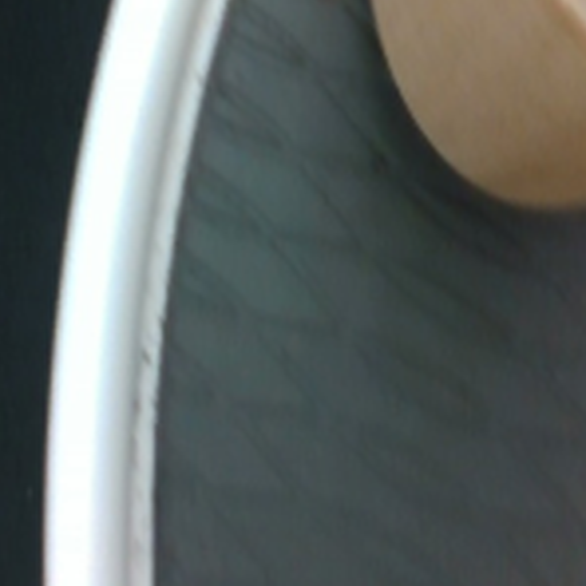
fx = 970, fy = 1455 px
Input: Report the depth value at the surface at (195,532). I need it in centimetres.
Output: approximately 16.1 centimetres
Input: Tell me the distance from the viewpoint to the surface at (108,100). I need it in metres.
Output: approximately 0.153 metres
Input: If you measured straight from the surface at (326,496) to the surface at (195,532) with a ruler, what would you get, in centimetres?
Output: approximately 2.2 centimetres
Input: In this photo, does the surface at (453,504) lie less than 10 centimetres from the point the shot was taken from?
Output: nope
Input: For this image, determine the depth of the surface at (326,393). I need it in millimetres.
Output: approximately 165 millimetres
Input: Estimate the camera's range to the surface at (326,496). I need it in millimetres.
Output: approximately 164 millimetres
